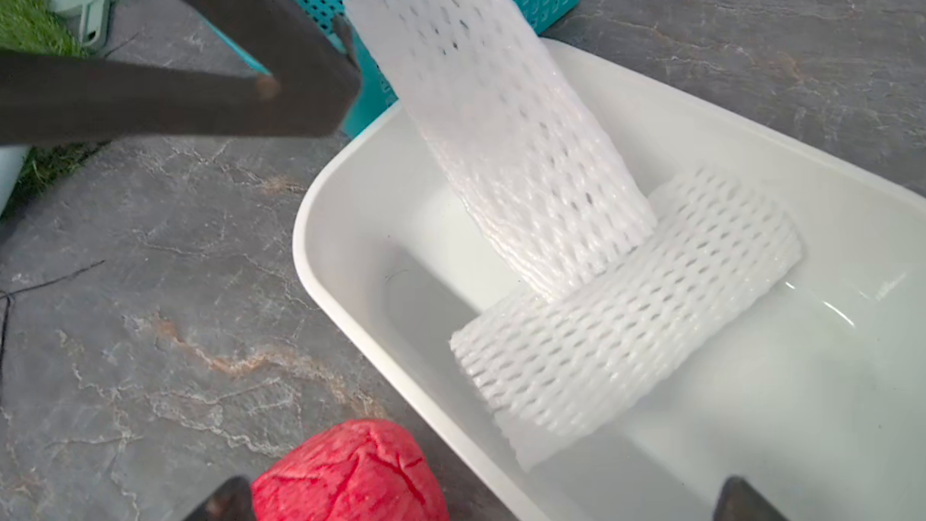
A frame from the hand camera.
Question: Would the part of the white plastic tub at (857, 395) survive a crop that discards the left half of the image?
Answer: yes

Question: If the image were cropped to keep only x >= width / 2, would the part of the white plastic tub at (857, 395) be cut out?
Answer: no

